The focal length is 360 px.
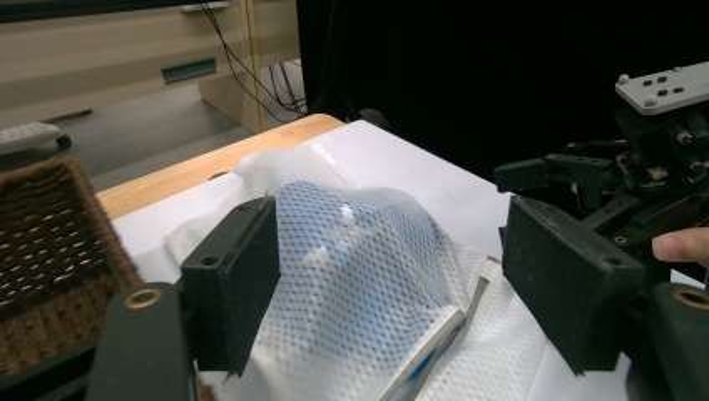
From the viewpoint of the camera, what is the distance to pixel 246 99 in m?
1.68

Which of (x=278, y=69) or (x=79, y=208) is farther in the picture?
(x=278, y=69)

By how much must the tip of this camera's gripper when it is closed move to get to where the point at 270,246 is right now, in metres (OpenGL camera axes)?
(-0.032, -0.005, 0.017)

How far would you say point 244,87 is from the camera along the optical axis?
1.60m

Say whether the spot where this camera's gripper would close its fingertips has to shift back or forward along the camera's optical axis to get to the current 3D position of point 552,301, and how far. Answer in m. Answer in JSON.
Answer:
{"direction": "back", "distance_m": 0.032}

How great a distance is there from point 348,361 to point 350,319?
3.4 cm

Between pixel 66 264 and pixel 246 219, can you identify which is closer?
pixel 246 219

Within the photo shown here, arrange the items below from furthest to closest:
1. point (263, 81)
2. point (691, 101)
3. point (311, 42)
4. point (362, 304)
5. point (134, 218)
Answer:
point (263, 81) > point (311, 42) > point (134, 218) > point (362, 304) > point (691, 101)

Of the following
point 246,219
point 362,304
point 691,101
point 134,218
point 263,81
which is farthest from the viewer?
point 263,81

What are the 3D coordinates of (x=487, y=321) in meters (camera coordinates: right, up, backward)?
(0.120, -0.110, -0.328)

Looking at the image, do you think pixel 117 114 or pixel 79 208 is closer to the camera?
pixel 79 208

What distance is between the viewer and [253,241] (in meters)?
0.08

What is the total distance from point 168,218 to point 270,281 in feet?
1.20

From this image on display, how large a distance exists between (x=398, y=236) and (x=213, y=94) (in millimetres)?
1871

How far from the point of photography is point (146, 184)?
486 millimetres

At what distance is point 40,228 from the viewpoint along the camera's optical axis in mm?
287

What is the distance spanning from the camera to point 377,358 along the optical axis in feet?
0.93

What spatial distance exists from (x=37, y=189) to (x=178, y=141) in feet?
5.07

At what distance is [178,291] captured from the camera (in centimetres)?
7.0

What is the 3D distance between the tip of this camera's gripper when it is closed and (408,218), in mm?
211

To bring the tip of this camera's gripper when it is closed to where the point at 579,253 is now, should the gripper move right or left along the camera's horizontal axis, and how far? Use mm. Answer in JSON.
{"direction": "right", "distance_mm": 36}

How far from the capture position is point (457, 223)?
432 millimetres

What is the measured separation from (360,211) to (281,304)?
9.6 centimetres

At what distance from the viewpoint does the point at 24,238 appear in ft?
0.93

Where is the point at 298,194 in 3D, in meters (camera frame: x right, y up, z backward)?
(-0.048, 0.005, -0.308)

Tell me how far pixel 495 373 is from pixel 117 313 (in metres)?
0.30

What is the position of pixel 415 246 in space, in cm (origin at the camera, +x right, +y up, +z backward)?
(5.2, -3.9, -31.3)
